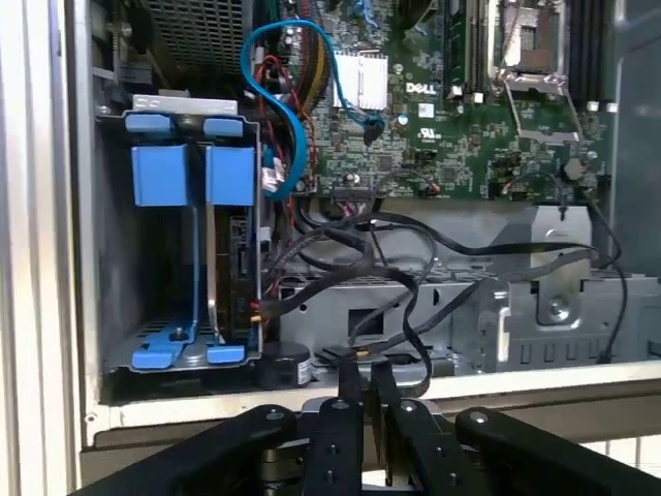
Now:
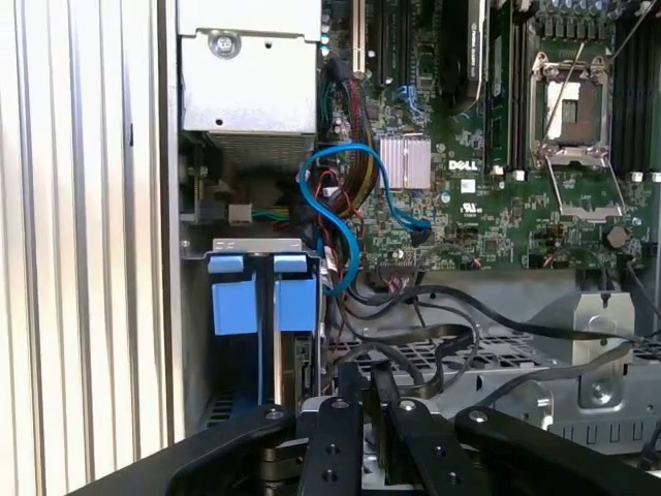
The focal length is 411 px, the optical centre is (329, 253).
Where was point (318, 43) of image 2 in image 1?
out of view
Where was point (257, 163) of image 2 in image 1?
[198, 59]
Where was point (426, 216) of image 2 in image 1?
[382, 139]
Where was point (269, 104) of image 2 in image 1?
out of view
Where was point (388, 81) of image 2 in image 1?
out of view
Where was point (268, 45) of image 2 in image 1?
out of view
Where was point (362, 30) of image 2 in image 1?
out of view
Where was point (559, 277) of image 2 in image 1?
[518, 211]
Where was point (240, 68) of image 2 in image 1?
out of view
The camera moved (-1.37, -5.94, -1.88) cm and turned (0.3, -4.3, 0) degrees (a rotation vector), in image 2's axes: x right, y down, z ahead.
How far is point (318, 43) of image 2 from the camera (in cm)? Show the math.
Match in image 1: out of view, so can't triangulate
Estimated depth ≈ 19.0 cm
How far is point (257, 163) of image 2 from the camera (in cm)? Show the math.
Match in image 1: (198, 59)
Lens distortion: small
Corrected for the turn = (198, 59) rotated by (-0.3, 4.3, 0) degrees = (232, 66)
Shift in y = 66 − 163 = -97 px
Pixels from centre = 66 − 253 = -187 px
Depth = (focal length × move down − pixels from centre × move ahead) / shift = (411 × (-5.94) − (-187) × (-1.88)) / (-97) = (-2441.34 − 351.56) / (-97) = -2792.9 / (-97) = 28.8 cm
